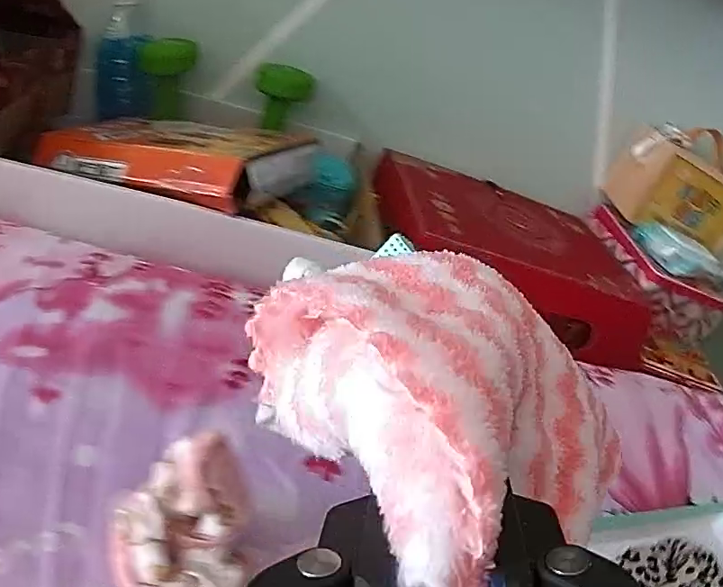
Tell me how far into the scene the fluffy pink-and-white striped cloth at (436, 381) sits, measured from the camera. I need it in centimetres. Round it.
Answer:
9
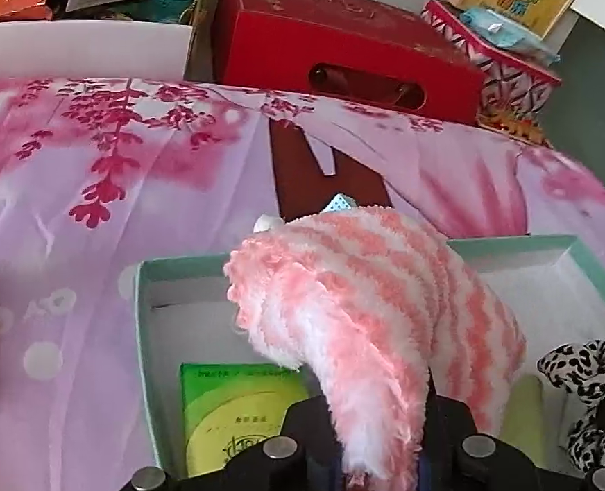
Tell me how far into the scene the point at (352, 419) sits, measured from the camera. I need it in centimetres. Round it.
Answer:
8
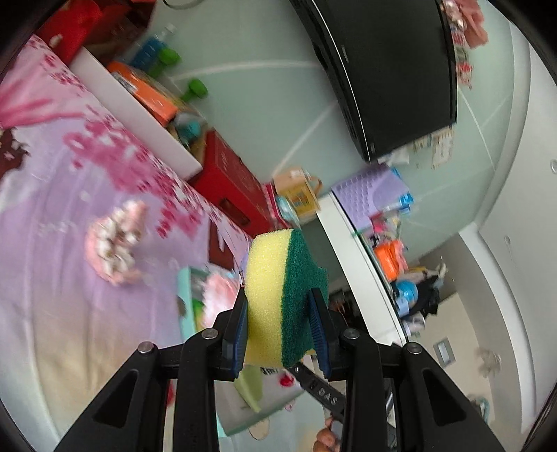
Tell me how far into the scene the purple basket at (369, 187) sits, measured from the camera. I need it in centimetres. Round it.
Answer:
90
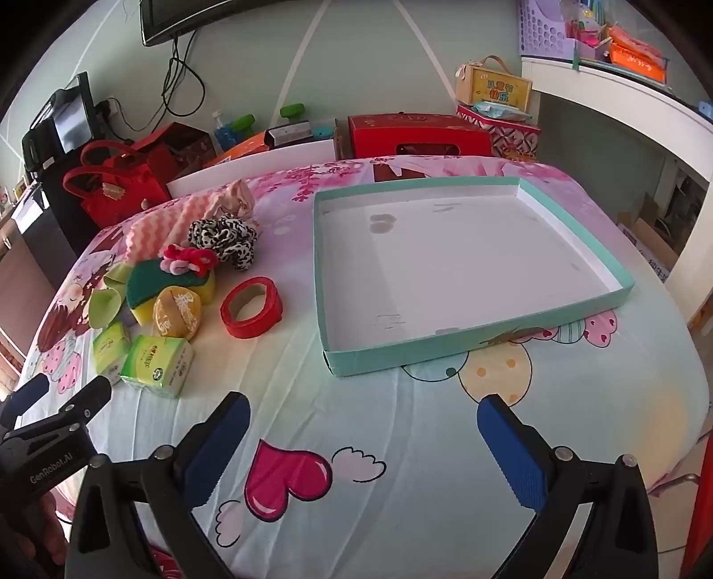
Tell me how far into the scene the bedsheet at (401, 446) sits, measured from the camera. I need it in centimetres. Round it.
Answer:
15
